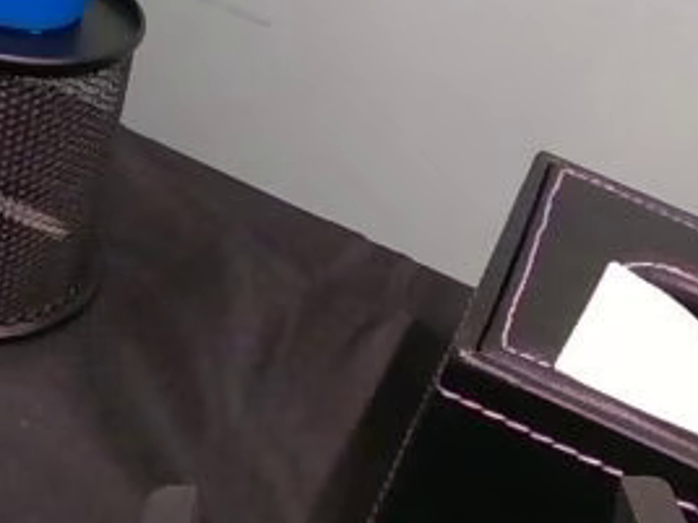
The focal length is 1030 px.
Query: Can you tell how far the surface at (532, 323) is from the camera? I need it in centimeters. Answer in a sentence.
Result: The z-distance from the camera to the surface at (532, 323) is 23.7cm.
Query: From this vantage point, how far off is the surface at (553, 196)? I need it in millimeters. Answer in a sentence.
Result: Looking through the camera, the surface at (553, 196) is about 300mm away.
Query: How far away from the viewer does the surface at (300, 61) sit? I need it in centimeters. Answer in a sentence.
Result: The camera is separated from the surface at (300, 61) by 73.3cm.
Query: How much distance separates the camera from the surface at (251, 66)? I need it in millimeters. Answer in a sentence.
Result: Looking through the camera, the surface at (251, 66) is about 747mm away.
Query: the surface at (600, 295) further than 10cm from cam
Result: Yes
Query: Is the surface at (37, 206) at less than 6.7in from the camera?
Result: No
